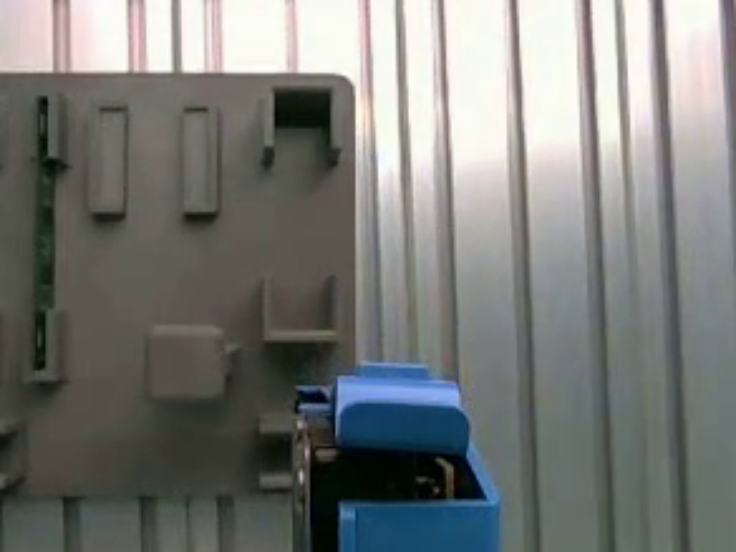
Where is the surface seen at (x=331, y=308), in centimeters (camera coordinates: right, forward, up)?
(-1.9, 50.4, -1.7)

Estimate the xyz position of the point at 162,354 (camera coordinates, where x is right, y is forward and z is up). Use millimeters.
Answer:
(-77, 368, -29)

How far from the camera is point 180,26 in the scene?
1.721 feet

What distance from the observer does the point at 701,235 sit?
21.35 inches

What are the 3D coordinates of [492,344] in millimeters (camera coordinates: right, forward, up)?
(65, 527, -36)

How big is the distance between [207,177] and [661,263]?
0.799ft

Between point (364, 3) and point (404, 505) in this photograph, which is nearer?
point (404, 505)

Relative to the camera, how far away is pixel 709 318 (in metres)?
0.539

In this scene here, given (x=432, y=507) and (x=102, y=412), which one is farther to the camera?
(x=102, y=412)

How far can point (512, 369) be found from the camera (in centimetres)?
52.7

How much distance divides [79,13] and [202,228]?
0.132 metres

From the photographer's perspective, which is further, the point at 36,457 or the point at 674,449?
the point at 674,449

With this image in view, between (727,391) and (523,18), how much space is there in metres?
0.227

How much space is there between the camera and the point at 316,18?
1.747ft

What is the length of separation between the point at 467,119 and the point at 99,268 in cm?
20.8

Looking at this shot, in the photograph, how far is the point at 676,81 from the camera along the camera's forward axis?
1.798 ft

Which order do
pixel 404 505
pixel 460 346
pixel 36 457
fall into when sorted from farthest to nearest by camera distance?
pixel 460 346
pixel 36 457
pixel 404 505

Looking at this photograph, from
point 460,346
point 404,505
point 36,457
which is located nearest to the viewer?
point 404,505

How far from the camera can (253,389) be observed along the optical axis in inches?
19.94

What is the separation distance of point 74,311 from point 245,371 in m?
0.093

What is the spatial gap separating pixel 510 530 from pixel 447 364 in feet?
0.304

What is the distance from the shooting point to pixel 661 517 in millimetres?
528

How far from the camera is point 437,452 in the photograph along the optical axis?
0.128m
